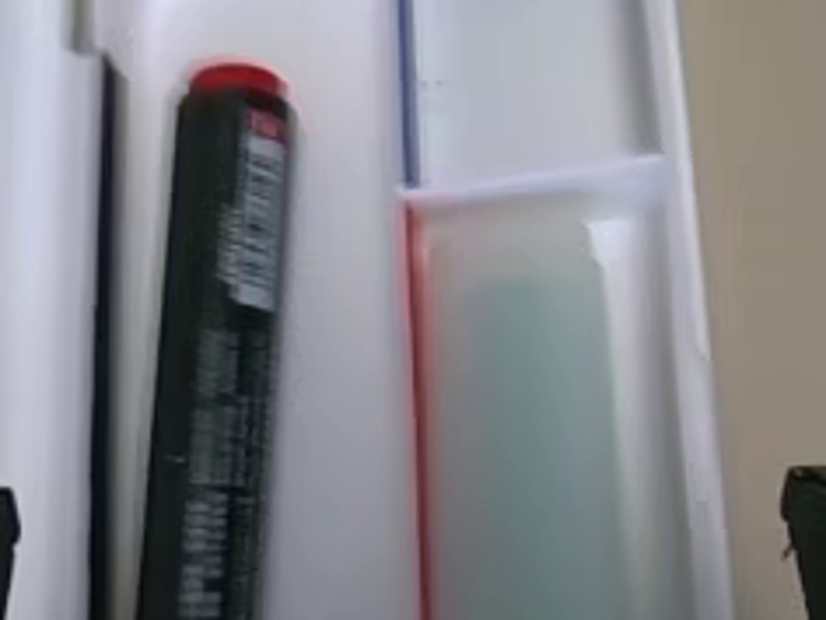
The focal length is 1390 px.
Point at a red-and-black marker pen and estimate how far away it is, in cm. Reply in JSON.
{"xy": [218, 278], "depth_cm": 19.8}
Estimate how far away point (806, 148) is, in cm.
19.8
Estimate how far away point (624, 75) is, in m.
0.20
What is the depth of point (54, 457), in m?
0.20
